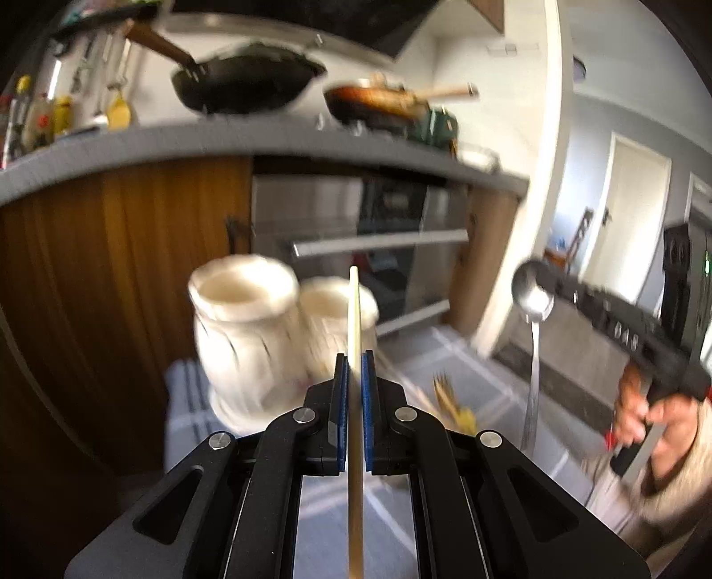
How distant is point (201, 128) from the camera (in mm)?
244

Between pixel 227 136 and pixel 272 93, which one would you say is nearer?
pixel 227 136

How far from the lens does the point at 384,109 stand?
0.611 m

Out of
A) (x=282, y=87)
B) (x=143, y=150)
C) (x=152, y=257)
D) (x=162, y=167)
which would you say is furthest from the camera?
(x=282, y=87)

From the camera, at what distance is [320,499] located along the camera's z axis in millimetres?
190

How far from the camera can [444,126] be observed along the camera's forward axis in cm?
97.8

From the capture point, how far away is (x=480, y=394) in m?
0.327

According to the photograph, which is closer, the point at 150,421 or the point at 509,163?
the point at 150,421

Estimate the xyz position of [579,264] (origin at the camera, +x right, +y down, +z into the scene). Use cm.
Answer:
(287.7, -38.7, 265.3)

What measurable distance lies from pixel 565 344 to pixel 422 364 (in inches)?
66.35

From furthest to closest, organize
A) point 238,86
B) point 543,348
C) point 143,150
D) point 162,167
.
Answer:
point 543,348 > point 238,86 > point 162,167 > point 143,150

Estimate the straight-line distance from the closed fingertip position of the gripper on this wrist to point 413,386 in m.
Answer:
0.230

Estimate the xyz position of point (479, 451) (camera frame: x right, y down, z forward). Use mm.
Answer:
(34, 43, 61)

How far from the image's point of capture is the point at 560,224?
270.1cm

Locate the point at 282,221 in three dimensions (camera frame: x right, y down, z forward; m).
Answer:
(-0.115, -0.114, 0.408)

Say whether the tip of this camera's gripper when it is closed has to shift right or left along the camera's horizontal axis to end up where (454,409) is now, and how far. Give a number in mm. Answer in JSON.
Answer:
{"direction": "right", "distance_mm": 118}

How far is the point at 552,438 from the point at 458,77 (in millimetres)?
1451

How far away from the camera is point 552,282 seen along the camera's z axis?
180 mm

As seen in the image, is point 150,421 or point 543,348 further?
point 543,348

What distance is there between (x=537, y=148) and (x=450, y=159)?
25.50 inches

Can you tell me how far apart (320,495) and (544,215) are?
116.7 centimetres

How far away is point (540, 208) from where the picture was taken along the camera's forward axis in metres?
0.874

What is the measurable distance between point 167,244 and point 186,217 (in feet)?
0.152

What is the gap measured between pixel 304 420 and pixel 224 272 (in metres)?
0.176

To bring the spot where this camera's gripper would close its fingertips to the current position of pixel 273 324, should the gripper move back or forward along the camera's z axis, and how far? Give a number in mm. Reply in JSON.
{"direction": "forward", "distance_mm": 55}

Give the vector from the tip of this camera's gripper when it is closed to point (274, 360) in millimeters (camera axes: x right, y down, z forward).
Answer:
(-60, 14, 62)

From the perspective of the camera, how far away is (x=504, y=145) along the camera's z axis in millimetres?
919
